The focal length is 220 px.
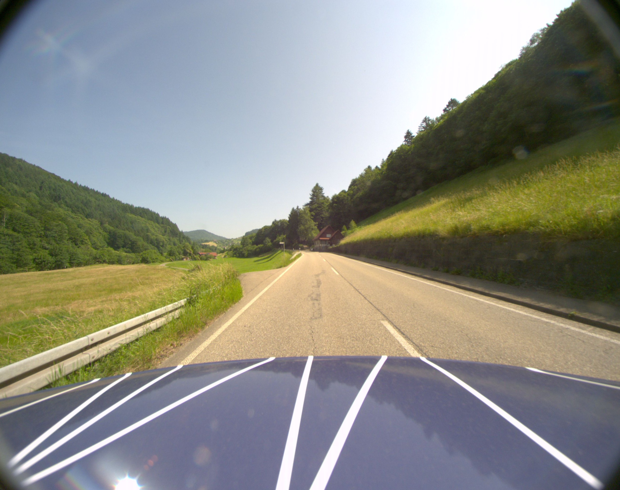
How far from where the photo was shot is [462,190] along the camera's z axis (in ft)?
96.1

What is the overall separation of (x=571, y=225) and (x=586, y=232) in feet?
1.63

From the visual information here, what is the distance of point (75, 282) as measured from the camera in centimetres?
5531

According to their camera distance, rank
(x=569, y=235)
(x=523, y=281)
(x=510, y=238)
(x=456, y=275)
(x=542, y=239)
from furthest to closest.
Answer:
(x=456, y=275) → (x=510, y=238) → (x=523, y=281) → (x=542, y=239) → (x=569, y=235)

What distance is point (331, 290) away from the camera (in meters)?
8.34

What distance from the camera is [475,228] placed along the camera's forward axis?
946 cm

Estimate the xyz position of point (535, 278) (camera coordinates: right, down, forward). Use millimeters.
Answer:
(6809, 947, 6620)

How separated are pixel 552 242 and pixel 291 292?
8.18m

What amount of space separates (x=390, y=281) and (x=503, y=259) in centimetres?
413

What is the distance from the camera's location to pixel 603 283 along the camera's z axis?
5055 mm

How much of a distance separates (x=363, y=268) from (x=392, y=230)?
6818 mm

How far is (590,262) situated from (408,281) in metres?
5.23

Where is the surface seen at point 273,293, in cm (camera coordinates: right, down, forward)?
(-139, 169, 801)

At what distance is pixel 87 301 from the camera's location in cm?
3644

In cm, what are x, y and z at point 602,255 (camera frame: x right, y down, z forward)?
(694, 20, 519)

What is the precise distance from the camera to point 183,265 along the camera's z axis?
17.6 feet

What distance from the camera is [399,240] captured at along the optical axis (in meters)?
17.5

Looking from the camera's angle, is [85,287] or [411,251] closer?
[411,251]

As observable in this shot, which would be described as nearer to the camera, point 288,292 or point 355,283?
point 288,292

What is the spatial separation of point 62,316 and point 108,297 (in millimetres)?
14306

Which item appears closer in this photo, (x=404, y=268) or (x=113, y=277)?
(x=404, y=268)

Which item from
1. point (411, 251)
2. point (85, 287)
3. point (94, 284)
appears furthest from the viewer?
point (94, 284)

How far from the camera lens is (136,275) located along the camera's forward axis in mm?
69404
